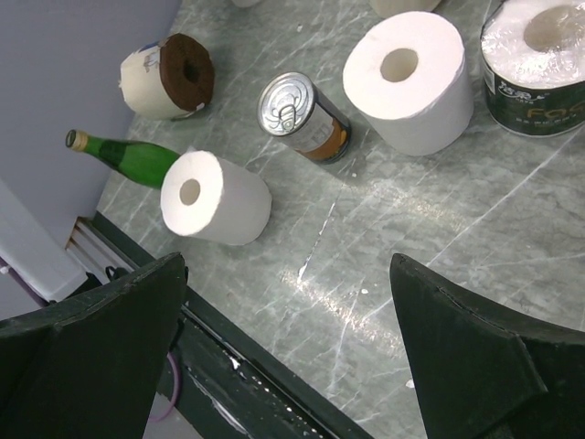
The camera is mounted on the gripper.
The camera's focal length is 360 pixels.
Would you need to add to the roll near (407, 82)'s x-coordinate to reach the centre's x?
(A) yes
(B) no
B
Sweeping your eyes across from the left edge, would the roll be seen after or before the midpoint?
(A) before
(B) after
B
